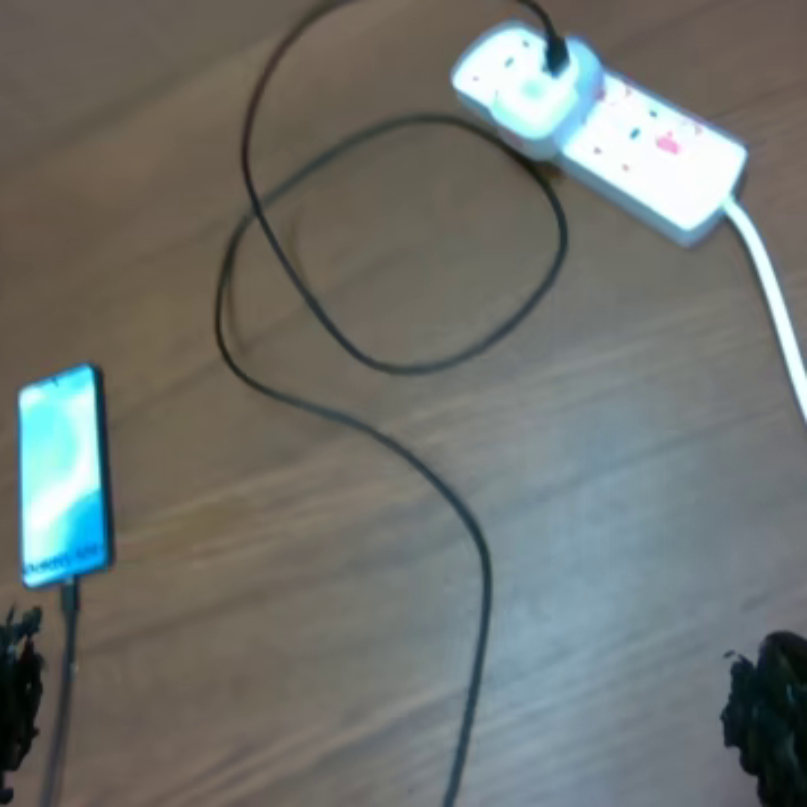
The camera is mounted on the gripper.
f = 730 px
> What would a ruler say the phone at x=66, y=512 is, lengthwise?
6.2 inches.
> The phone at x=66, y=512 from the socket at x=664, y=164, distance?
18.4 inches.
